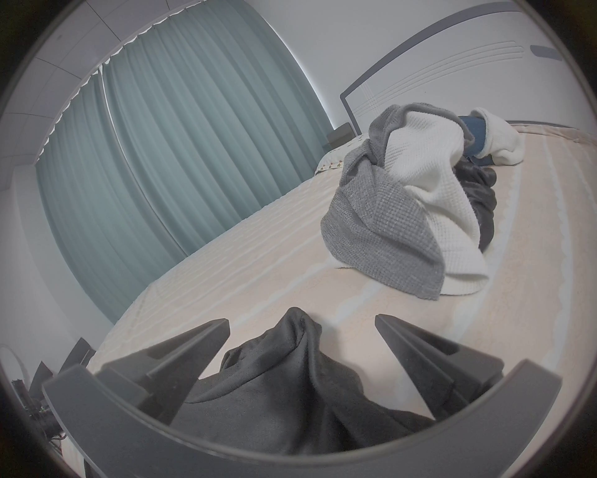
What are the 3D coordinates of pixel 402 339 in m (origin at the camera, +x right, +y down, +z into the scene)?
(0.050, 0.048, 0.061)

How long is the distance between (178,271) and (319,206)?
0.77m

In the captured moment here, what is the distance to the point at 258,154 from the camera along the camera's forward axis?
3.936 feet

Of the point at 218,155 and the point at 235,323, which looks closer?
the point at 235,323

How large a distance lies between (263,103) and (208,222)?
1.11 meters

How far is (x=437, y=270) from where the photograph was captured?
0.09 m

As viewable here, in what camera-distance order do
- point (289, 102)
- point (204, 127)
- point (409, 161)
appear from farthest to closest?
point (289, 102)
point (204, 127)
point (409, 161)

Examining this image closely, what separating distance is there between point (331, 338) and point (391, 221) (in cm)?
10.2

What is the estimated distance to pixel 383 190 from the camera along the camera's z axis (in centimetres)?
12.2

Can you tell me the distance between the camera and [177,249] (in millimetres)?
1181

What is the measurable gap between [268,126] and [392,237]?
4.746ft

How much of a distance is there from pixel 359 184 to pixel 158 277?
1737 millimetres

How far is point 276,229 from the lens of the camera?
1.422 feet

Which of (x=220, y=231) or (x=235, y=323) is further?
(x=220, y=231)

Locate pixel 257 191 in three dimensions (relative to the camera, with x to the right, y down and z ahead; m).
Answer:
(-0.333, -0.391, 1.278)

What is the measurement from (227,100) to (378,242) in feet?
5.19

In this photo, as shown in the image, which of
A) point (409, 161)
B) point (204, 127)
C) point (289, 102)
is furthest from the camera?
point (289, 102)

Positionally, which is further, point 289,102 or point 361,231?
point 289,102

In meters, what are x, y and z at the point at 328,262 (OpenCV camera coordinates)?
(0.039, 0.030, 0.202)

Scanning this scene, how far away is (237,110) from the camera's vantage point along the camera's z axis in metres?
1.06

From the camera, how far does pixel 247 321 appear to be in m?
0.17

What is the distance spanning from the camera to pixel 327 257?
211mm

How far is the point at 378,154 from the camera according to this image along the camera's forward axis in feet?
0.53
